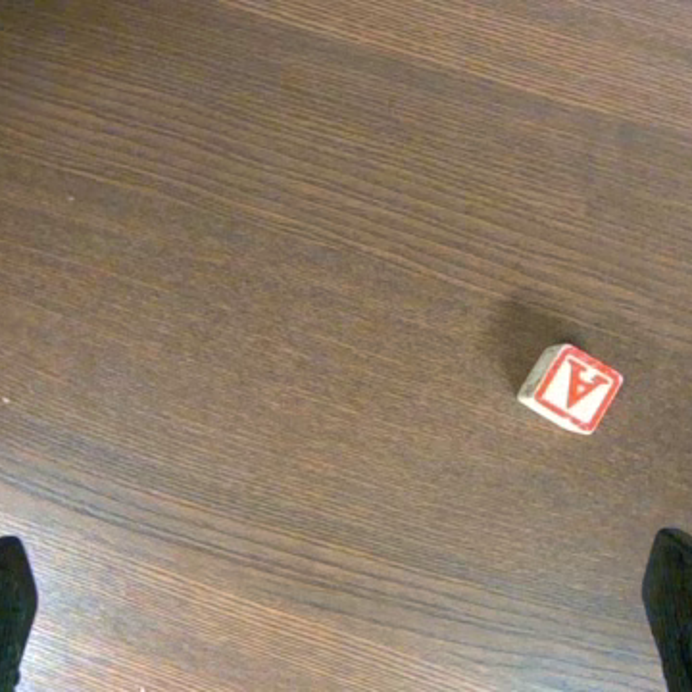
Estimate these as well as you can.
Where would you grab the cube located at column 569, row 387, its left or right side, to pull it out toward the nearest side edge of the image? right
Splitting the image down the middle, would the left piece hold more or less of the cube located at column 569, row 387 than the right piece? less
